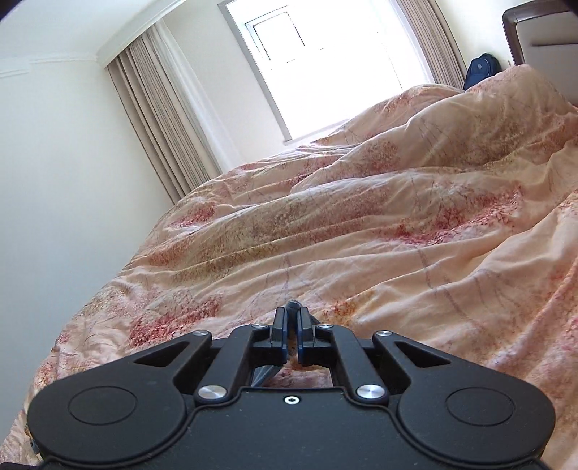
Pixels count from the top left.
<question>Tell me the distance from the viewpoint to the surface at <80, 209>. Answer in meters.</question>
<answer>About 1.486 meters.</answer>
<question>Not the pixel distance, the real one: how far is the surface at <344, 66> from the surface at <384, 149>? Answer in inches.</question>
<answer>About 105.7 inches.</answer>
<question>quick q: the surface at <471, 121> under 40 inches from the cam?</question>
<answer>Yes.</answer>
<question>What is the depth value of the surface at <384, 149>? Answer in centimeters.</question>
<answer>About 51.2 centimeters.</answer>
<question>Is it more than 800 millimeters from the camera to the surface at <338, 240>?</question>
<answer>No.</answer>
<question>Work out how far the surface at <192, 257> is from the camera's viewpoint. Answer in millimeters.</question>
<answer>About 630 millimeters.</answer>
